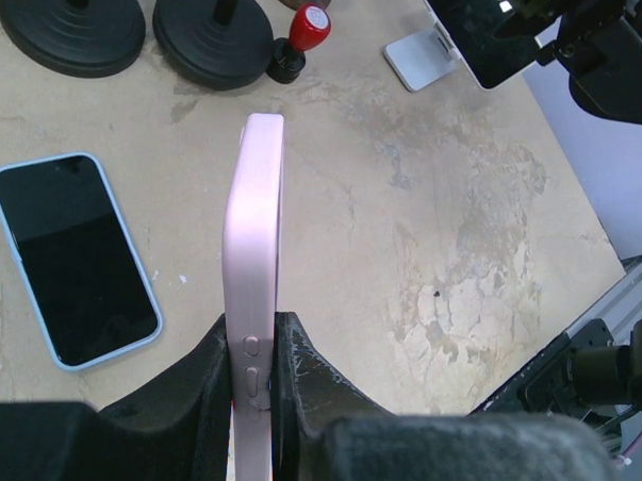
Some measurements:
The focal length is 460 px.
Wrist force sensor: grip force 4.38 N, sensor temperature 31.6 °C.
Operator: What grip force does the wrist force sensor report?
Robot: The reported grip force is 4.38 N.
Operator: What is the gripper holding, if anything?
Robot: A slim pink object, seen edge-on
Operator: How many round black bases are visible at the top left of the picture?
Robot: Two
Operator: From the camera, how far is the pink-cased phone seen at <252, 242> in mm? Just the number.
Robot: 96
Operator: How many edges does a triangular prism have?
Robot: Nine edges
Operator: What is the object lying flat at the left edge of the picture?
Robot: A phone in a light blue case
